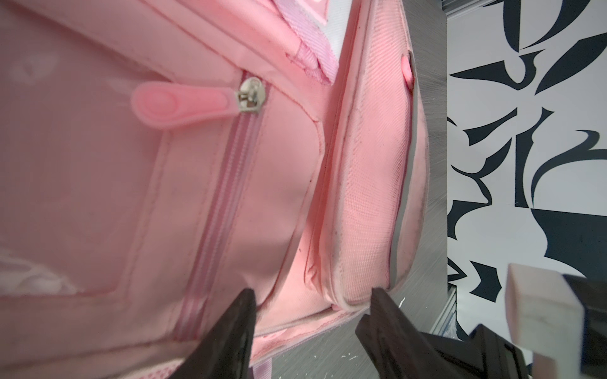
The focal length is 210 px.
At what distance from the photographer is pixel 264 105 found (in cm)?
8.8

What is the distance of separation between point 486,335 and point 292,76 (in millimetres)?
197

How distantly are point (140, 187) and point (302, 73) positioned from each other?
0.082 meters

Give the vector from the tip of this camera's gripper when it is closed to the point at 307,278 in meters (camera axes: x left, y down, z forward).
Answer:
(0.001, 0.001, 0.028)

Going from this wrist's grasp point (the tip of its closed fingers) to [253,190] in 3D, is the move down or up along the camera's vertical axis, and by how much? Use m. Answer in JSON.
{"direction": "up", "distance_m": 0.048}

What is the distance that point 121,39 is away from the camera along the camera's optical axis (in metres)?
0.061

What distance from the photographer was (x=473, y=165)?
56.9 cm

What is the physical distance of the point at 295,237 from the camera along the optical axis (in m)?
0.108

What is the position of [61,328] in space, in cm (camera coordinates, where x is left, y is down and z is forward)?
(7.5, 4.1, 6.4)

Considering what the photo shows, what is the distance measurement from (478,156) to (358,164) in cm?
59.0

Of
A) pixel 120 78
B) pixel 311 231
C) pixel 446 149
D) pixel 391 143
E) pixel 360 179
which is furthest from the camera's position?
pixel 446 149

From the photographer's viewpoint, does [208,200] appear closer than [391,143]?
Yes

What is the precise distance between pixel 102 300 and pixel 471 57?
2.429ft

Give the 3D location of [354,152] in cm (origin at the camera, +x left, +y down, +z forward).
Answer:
(-2.8, -1.8, 13.2)

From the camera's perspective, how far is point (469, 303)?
0.634 m

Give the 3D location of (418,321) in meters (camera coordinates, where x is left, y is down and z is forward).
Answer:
(-0.244, 0.291, 0.476)

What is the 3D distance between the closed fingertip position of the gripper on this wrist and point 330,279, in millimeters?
37

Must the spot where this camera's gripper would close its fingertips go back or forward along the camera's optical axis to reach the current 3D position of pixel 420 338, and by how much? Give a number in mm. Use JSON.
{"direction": "back", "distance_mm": 29}

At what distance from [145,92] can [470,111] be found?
0.694 metres

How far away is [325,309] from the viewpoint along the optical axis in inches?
5.62

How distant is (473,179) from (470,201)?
0.059 meters

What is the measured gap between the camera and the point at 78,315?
0.067 meters

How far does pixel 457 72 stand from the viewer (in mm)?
558

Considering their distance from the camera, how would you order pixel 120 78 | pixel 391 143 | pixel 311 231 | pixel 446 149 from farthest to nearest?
pixel 446 149 > pixel 391 143 > pixel 311 231 > pixel 120 78

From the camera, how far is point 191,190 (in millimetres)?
78

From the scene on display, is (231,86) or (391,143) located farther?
(391,143)

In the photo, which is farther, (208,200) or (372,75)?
(372,75)
